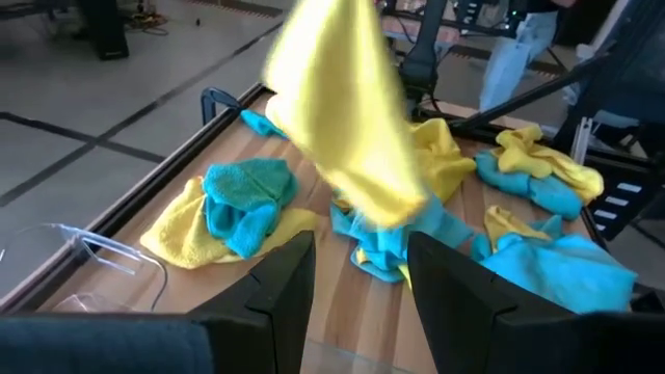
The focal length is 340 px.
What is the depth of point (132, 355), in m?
0.036
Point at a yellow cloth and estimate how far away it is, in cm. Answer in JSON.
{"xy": [523, 156], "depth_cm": 63.5}
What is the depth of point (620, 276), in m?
0.414
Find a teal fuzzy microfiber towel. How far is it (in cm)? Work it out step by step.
Position in the image: (250, 187)
Edge pixels: (205, 173), (278, 218)
Span in the image = √((278 - 205)² + (218 - 173)²) = 86 px
Physical span ≈ 11.7 cm
Depth = focal length × physical span / span in the image = 340 × 11.7 / 86 = 46.3 cm
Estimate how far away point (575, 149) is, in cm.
71.1
